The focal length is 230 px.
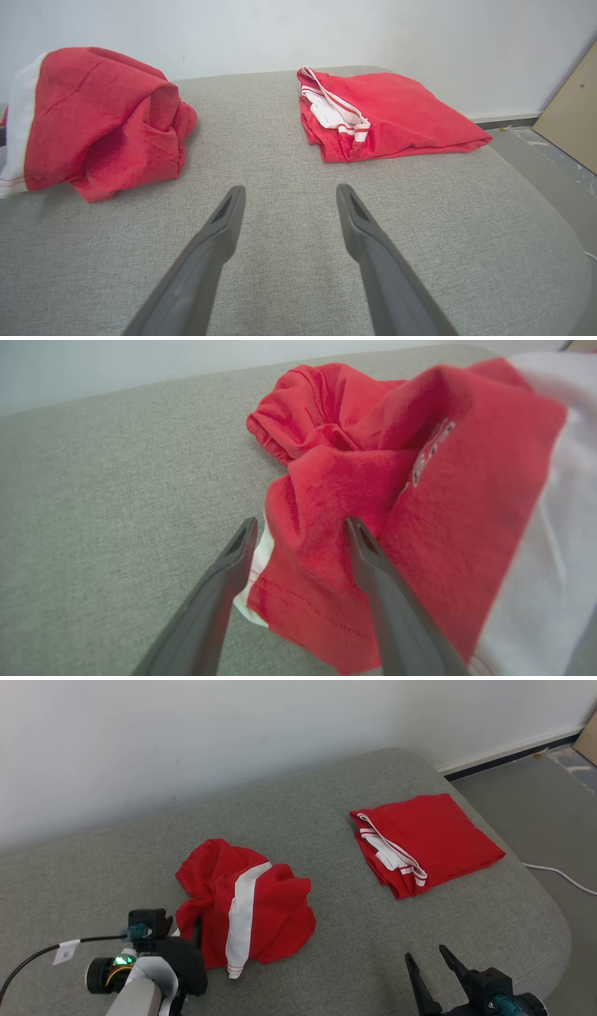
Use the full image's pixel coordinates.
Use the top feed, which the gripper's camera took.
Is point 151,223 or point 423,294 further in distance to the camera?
point 151,223

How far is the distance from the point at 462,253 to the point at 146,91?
30.2 centimetres

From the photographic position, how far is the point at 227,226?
0.273 ft

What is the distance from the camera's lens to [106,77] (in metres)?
0.174

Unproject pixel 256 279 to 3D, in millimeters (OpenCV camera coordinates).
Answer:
(-33, 74, 177)

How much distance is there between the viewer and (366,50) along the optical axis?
0.604 metres

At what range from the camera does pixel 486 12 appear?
22.81 inches

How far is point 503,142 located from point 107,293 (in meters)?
1.161

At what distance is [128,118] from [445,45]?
2.588 feet

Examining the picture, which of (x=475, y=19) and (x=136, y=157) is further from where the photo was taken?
(x=475, y=19)

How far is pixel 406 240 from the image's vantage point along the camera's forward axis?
201 millimetres

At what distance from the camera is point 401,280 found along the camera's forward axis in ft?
0.218

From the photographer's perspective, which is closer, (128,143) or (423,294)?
(423,294)

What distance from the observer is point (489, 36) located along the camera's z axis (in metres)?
0.627

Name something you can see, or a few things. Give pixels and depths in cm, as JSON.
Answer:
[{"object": "crumpled garment", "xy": [102, 126], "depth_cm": 18.5}]

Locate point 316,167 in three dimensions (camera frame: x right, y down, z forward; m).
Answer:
(0.018, -0.020, 0.247)

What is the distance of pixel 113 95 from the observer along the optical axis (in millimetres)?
180

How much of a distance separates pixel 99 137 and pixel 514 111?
120.7cm
